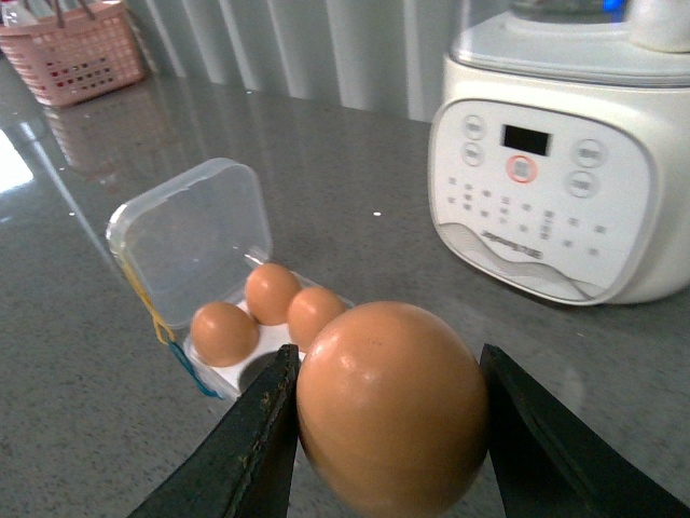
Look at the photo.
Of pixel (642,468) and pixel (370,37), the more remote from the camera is pixel (370,37).
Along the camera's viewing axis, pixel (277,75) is 820 mm out.
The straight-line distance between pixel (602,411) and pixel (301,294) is 198 mm.
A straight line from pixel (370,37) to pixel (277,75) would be 260 mm long.
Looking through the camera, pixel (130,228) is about 247 mm away.
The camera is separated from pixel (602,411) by 253 mm.
